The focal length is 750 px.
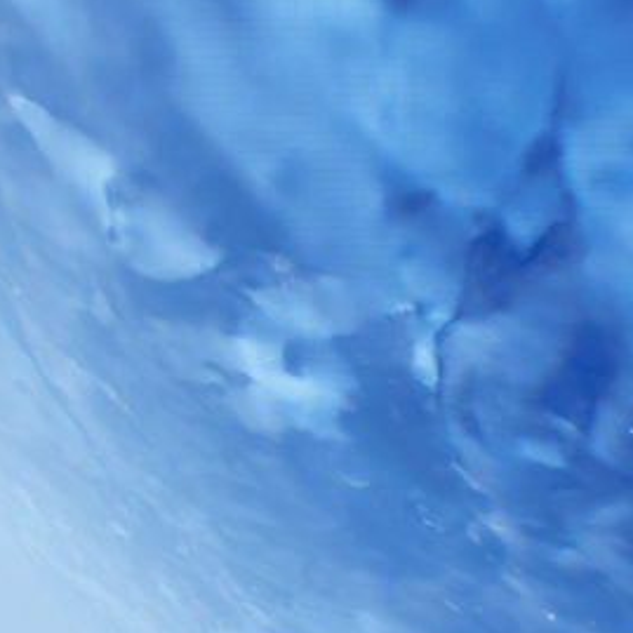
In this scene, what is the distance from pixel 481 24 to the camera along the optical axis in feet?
25.1

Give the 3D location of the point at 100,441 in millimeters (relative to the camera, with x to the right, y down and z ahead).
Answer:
(-7008, 4060, 23402)

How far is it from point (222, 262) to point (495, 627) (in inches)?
330

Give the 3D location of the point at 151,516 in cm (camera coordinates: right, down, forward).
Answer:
(-561, 680, 2447)

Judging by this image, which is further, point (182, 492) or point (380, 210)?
point (182, 492)

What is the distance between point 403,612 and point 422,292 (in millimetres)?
8950

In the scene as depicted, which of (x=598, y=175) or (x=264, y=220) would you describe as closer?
(x=598, y=175)

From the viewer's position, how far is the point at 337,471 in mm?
14374

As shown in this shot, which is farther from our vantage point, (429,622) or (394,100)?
(429,622)

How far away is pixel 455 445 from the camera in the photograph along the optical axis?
11537mm

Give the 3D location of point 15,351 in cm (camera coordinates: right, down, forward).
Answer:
(-988, 121, 2385)

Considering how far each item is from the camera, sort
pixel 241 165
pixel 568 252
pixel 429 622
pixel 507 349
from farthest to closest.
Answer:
pixel 429 622, pixel 241 165, pixel 507 349, pixel 568 252

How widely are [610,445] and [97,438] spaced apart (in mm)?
17687

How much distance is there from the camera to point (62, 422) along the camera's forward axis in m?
25.0

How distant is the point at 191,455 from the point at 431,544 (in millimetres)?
7502

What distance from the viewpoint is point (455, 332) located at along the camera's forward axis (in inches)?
401

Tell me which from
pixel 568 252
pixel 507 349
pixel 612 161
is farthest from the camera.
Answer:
pixel 507 349

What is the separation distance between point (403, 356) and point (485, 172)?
3432 mm

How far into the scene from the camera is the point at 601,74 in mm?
7187

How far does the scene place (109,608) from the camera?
1610 inches

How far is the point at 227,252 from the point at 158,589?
2201 centimetres

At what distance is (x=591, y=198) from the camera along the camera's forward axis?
25.9 ft

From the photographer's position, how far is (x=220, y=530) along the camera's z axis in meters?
20.8
